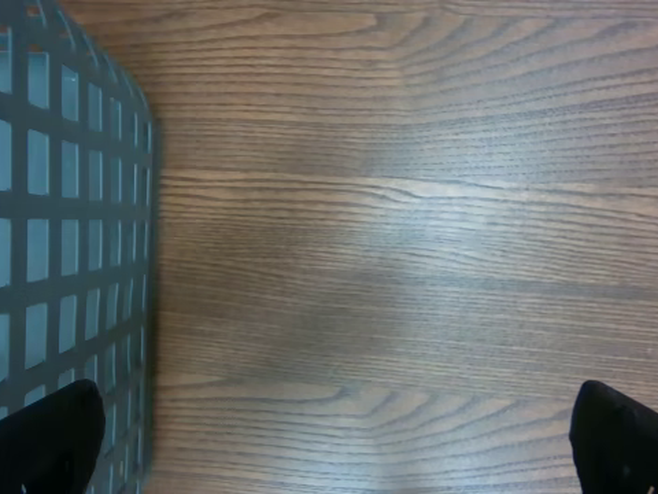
The gripper needs to line up with the grey basket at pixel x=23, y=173; what side-to-side move does that take?
133 mm to the left.
With 60 mm more along my pointing direction, would I still be short of the grey basket? Return a boolean.
True
Measure how far the grey basket sits above or below the gripper's centerline in the wrist view.
17 mm up.
